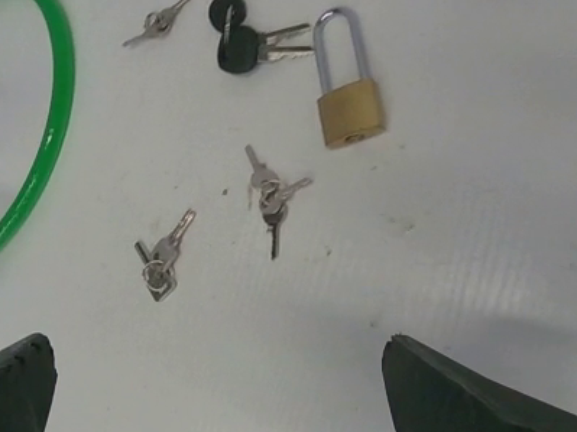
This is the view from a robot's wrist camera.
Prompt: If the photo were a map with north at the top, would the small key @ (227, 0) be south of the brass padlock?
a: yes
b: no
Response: b

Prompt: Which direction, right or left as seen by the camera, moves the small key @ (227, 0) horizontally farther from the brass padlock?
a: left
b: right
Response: a

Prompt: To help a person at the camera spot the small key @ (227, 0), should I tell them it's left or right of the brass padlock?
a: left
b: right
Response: a

